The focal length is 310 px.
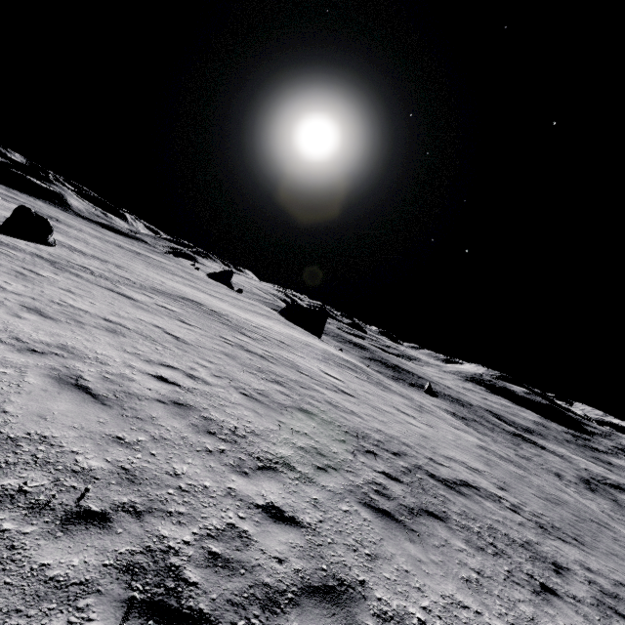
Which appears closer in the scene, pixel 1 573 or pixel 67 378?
pixel 1 573

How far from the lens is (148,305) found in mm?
15000

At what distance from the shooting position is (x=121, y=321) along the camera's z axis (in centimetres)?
1016

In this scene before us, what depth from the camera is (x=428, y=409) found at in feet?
85.0

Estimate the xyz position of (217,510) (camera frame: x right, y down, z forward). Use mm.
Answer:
(-1207, 2508, 3963)

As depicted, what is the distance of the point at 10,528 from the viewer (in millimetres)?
2693

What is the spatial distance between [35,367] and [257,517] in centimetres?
444

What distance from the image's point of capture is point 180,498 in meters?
3.88

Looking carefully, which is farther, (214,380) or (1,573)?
(214,380)

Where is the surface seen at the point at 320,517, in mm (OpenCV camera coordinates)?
(127, 3130, 4781)

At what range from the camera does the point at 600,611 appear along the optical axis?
6.05 m

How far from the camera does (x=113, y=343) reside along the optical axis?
7926 mm

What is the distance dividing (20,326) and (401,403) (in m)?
20.0

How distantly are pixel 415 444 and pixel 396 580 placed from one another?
8060 mm

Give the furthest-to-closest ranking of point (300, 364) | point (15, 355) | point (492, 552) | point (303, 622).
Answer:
point (300, 364)
point (492, 552)
point (15, 355)
point (303, 622)

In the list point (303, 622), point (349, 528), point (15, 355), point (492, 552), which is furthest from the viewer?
point (492, 552)

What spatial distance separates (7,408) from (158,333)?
6836mm

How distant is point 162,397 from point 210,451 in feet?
5.70

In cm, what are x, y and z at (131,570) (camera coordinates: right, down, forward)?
(-163, 232, 280)

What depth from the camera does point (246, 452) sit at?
5.59 m

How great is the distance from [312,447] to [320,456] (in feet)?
1.06

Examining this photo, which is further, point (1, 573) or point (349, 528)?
point (349, 528)

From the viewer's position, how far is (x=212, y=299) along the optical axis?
126 feet
